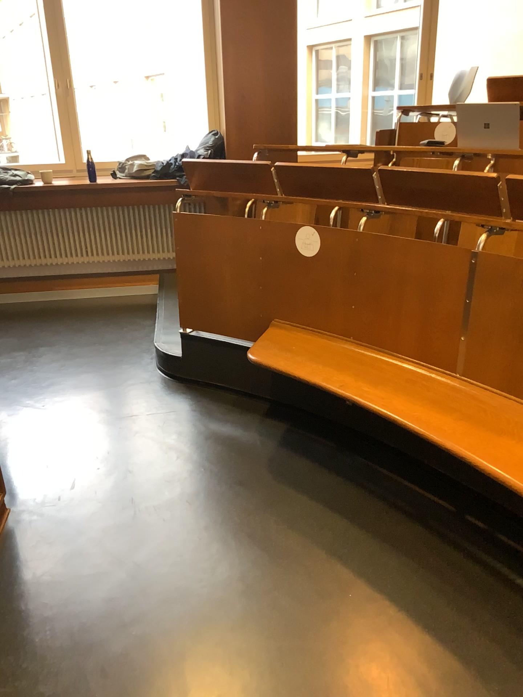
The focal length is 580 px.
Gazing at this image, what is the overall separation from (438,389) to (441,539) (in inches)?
21.6

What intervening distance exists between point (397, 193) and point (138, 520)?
1686 mm

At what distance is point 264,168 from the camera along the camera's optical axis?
9.40 ft

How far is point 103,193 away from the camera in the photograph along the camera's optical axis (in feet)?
15.7

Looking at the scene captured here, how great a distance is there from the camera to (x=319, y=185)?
2682mm

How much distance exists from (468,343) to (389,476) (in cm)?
68

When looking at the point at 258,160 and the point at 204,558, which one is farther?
the point at 258,160

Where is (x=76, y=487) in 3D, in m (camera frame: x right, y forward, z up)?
(-0.79, 2.48, -0.63)

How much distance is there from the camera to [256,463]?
2.62 m

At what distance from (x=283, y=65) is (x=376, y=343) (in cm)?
303

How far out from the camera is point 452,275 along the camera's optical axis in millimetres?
2182

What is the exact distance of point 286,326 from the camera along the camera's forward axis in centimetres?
282

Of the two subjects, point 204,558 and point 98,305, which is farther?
point 98,305

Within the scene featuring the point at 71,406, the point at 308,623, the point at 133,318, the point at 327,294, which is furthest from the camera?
the point at 133,318

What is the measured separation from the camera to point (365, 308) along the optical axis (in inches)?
100

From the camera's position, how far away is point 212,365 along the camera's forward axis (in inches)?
129

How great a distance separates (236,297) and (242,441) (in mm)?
747

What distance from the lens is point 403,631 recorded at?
175 centimetres

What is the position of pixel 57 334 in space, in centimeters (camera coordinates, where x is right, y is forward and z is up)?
(-146, 418, 4)

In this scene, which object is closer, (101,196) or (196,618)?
(196,618)

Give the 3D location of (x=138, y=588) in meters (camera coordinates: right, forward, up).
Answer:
(-0.41, 1.94, -0.83)

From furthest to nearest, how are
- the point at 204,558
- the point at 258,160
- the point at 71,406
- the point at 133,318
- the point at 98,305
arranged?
the point at 98,305
the point at 133,318
the point at 71,406
the point at 258,160
the point at 204,558

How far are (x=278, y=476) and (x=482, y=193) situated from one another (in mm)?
1410
